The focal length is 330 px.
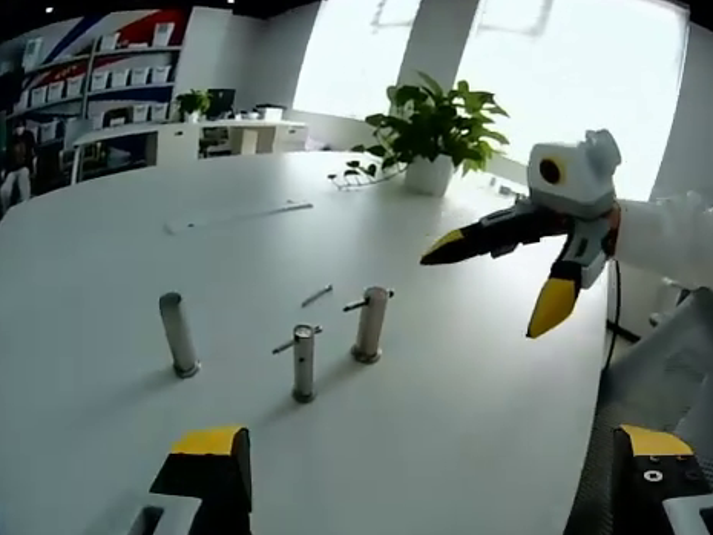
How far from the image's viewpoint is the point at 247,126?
3.292 meters

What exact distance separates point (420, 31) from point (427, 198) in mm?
2623

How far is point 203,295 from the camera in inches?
12.92

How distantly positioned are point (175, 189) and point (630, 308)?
2.694 m

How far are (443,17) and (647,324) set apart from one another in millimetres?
3153

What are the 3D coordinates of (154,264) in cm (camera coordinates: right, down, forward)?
(-26.8, -0.9, 36.5)

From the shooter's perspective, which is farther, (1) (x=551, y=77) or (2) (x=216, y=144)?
(2) (x=216, y=144)

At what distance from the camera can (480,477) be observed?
0.177 meters

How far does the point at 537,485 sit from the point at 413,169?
839mm

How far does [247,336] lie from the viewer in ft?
0.929

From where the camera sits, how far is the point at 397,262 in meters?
0.468

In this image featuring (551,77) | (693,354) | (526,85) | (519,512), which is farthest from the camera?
(526,85)

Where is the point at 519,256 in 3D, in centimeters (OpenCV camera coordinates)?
(32.0, -2.5, 58.6)

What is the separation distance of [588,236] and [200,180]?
0.811 metres

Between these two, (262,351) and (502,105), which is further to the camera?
(502,105)

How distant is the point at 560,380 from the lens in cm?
27.2

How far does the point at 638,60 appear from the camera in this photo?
4.349 ft

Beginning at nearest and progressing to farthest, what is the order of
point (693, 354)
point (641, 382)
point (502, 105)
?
point (693, 354)
point (641, 382)
point (502, 105)

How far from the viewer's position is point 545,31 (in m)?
1.768

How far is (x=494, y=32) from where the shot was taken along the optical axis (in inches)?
81.07

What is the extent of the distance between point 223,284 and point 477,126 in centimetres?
76.7

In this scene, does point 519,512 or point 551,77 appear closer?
point 519,512

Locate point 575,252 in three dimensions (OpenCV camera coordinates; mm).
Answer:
(159, -14, 199)
